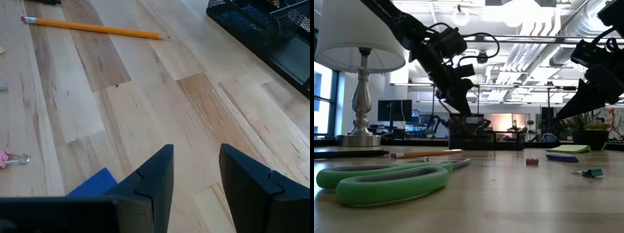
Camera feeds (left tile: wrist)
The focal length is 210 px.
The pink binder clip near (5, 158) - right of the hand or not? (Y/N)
N
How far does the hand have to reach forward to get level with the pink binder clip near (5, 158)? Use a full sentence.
The along-axis distance from the fingertips to the pink binder clip near (5, 158) works out to 4.9cm.
